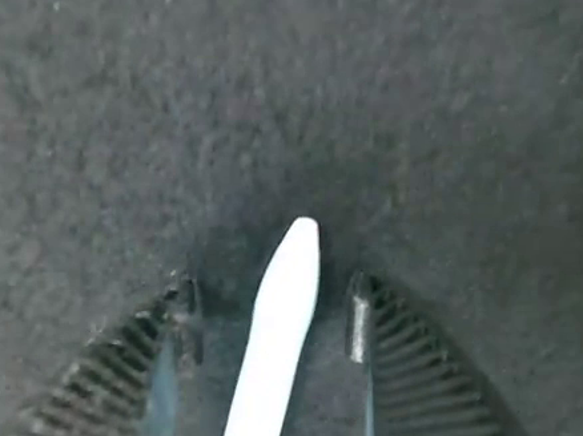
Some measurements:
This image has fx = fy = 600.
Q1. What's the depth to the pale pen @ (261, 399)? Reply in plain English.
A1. Measured from the camera, the pale pen @ (261, 399) is 12.7 centimetres away.

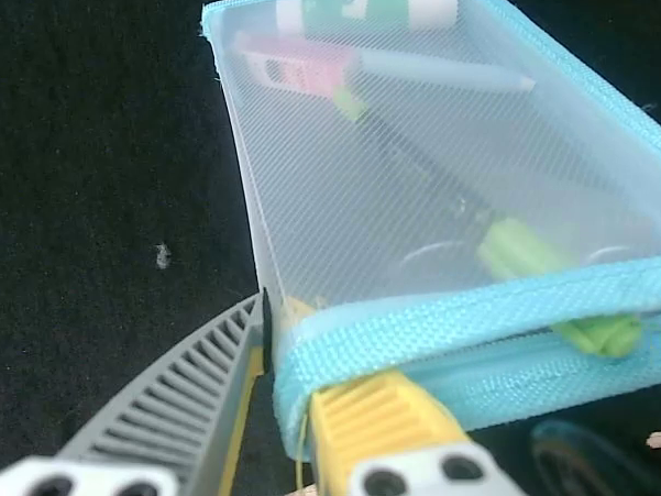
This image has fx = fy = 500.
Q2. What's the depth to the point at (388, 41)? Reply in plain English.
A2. Measured from the camera, the point at (388, 41) is 23.1 centimetres away.

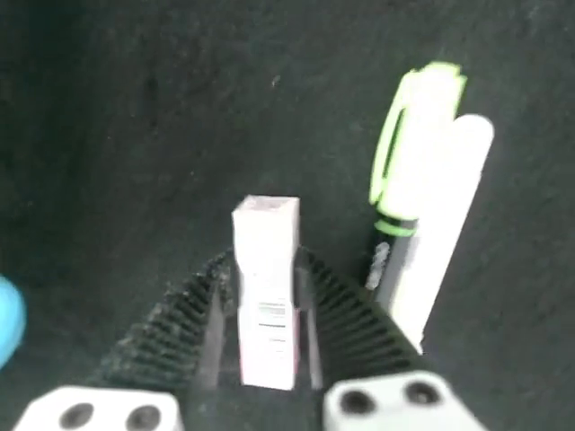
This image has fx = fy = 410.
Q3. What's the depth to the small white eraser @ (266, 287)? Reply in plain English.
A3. Measured from the camera, the small white eraser @ (266, 287) is 12.4 centimetres away.

